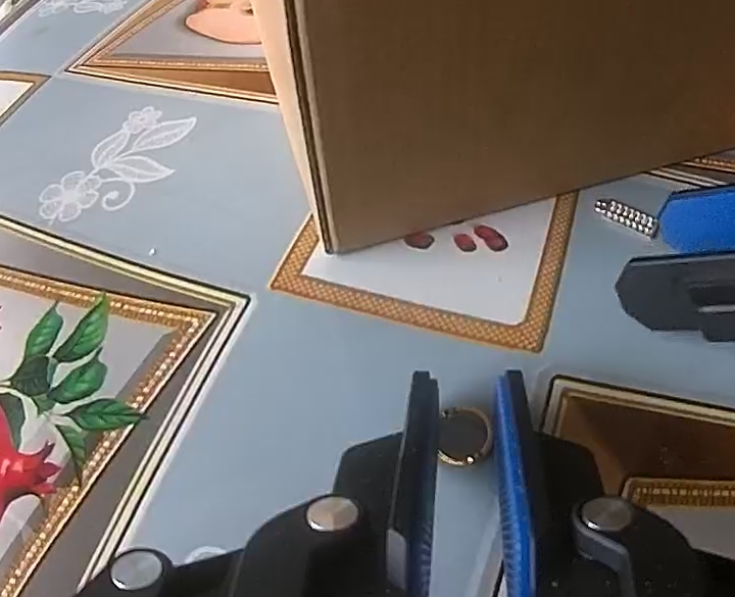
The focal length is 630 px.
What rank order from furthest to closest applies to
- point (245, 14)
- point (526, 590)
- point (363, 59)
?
point (245, 14) > point (363, 59) > point (526, 590)

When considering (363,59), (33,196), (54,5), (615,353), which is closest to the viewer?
(363,59)

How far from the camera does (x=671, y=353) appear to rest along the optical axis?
12.7 centimetres

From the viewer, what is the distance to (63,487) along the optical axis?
0.392 feet

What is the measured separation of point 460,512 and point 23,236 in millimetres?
140

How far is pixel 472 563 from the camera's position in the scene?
106 mm

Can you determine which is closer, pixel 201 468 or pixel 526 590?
pixel 526 590

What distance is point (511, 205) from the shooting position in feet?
0.504

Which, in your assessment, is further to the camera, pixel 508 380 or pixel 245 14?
pixel 245 14

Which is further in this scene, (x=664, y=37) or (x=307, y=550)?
(x=664, y=37)

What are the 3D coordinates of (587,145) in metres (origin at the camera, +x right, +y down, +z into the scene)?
(0.053, -0.037, 0.143)

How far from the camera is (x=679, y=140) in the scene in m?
0.151

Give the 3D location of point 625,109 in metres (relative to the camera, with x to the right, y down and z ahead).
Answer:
(0.061, -0.045, 0.135)

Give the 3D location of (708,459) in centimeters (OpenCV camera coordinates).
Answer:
(6.8, 3.4, 11.1)

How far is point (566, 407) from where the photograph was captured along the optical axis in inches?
4.81

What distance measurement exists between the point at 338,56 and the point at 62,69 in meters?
0.168

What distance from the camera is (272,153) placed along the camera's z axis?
17.6cm

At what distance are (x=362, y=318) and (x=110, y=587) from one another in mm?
84

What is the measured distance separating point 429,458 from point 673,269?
63 mm

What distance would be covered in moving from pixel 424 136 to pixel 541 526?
8.1cm

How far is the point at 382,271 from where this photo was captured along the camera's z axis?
0.483ft

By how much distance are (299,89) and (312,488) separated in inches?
2.95

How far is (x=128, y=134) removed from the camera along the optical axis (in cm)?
18.7
